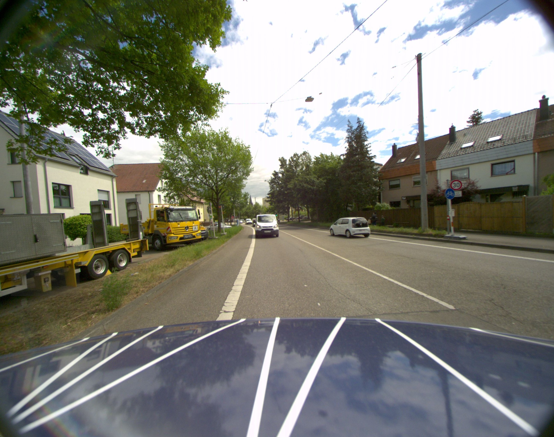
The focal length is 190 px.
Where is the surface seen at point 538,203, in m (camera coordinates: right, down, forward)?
(12.29, -0.81, 9.20)

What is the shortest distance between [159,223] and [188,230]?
1677 mm

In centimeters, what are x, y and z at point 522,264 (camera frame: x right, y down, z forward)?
(775, 139, 616)

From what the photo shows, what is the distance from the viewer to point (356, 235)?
42.2 feet

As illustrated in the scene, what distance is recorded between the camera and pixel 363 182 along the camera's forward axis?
2468 centimetres

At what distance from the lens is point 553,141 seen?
48.1 ft

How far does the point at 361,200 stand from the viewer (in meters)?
25.5

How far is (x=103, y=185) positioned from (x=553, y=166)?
42.5m

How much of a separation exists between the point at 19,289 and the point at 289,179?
38.1 meters

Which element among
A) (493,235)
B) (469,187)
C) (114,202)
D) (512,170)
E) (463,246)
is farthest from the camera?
(114,202)

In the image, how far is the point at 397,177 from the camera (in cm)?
2399

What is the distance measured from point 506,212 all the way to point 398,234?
16.9ft

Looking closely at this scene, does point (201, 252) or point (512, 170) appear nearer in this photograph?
point (201, 252)

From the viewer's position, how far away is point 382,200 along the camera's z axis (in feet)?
83.9

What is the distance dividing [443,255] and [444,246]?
9.67 ft

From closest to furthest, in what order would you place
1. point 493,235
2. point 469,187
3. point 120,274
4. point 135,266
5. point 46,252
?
point 46,252, point 120,274, point 135,266, point 493,235, point 469,187

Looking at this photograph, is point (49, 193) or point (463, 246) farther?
point (49, 193)

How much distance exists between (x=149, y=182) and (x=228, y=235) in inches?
1046

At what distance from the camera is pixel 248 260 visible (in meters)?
7.90

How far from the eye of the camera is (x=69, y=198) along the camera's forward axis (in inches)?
754

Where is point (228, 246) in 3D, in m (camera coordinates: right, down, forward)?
(-3.14, 1.65, 12.29)

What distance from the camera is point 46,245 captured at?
186 inches

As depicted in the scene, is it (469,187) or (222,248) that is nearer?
(222,248)
